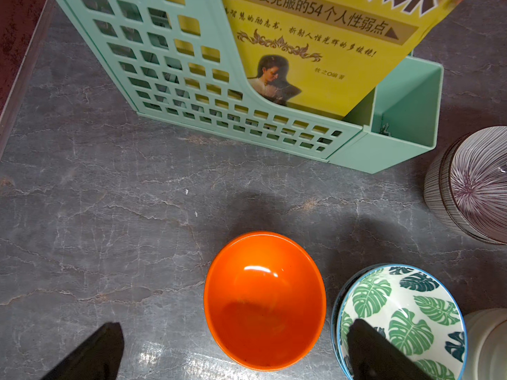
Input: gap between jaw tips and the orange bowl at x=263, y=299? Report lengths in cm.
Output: 17.0 centimeters
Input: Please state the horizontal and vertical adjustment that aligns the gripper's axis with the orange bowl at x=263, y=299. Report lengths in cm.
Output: right by 3.2 centimeters / down by 11.8 centimeters
